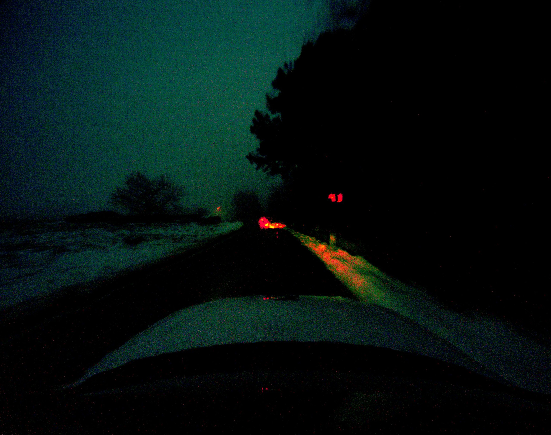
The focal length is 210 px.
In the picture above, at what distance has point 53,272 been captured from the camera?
5.61 m

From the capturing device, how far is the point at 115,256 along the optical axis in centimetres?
767

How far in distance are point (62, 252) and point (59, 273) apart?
3.92 meters

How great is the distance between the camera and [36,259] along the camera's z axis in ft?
23.6

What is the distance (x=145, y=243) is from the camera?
1047cm

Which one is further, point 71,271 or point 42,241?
point 42,241

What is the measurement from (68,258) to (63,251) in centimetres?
148

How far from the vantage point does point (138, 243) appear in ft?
33.3

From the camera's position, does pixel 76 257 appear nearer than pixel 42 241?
Yes

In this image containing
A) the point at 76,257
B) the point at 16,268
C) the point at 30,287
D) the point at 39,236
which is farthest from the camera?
the point at 39,236

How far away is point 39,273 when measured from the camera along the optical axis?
558 centimetres

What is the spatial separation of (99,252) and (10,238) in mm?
12070

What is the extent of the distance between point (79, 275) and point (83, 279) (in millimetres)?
825

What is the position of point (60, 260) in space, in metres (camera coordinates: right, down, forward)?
(-7.48, 1.48, 7.03)

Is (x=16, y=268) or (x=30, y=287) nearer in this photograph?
(x=30, y=287)

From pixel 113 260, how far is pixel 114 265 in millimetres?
1092

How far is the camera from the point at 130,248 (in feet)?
30.4

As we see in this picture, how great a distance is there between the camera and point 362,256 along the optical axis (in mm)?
6894

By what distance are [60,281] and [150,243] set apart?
18.5 feet

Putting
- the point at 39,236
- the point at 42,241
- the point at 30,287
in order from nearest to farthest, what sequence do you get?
the point at 30,287
the point at 42,241
the point at 39,236

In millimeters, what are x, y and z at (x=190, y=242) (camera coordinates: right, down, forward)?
(-5332, 1525, 12323)

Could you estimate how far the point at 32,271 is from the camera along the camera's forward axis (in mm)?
5573

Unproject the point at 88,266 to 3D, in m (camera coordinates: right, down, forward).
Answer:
(-5.76, 1.49, 6.23)
